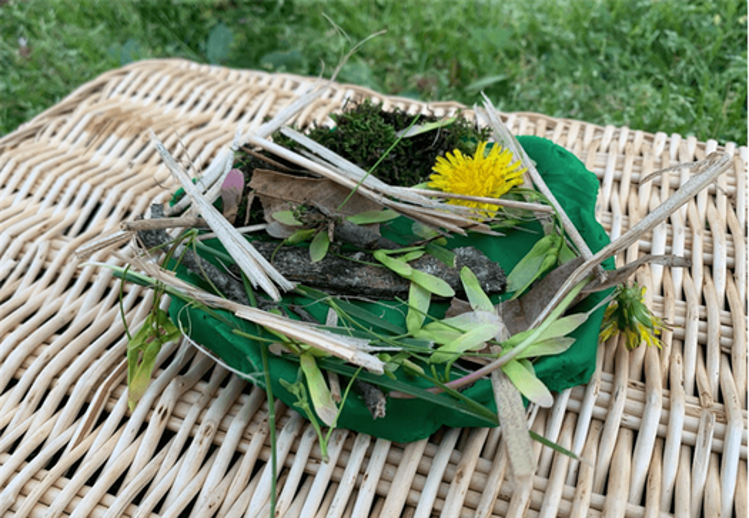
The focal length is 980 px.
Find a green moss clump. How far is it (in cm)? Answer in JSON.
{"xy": [381, 134], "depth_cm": 40.2}
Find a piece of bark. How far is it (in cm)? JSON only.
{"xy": [378, 276], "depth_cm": 36.8}
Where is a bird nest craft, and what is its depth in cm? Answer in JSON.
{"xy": [390, 271], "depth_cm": 36.9}
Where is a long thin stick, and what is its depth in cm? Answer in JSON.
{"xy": [644, 226], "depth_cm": 35.0}
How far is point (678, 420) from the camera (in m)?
0.356
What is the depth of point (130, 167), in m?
0.490
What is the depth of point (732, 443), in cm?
35.0
